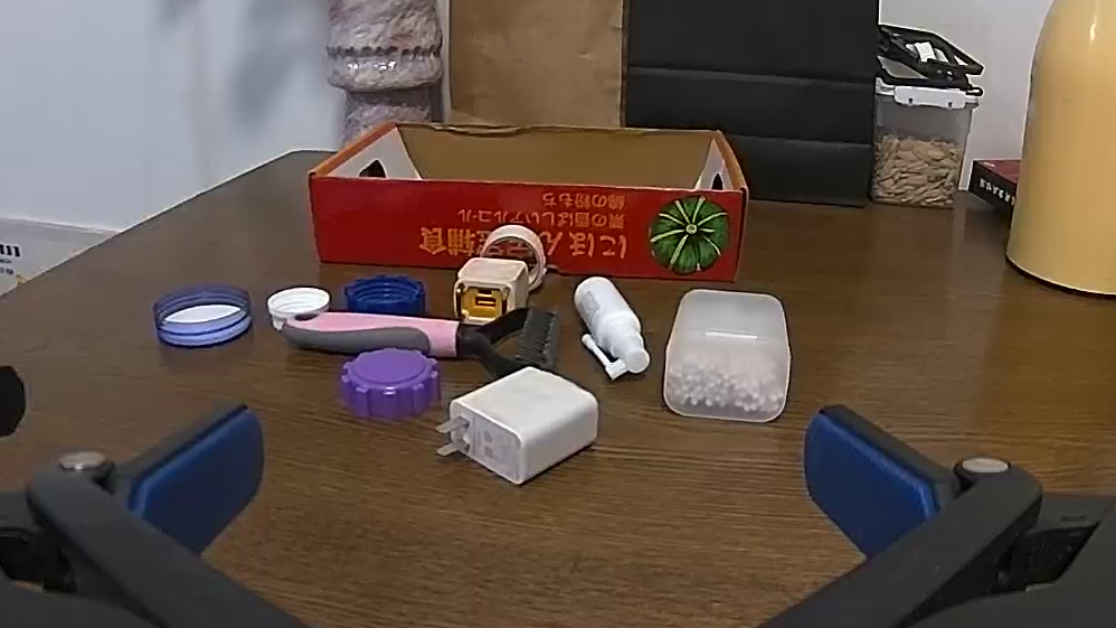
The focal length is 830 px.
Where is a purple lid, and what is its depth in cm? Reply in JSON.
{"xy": [381, 384], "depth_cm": 42.5}
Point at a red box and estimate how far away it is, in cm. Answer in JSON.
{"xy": [618, 202], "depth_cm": 59.8}
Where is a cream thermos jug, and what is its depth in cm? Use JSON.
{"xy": [1108, 76], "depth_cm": 52.9}
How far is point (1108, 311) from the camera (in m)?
0.535
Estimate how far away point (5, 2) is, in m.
1.143
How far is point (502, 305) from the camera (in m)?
0.528
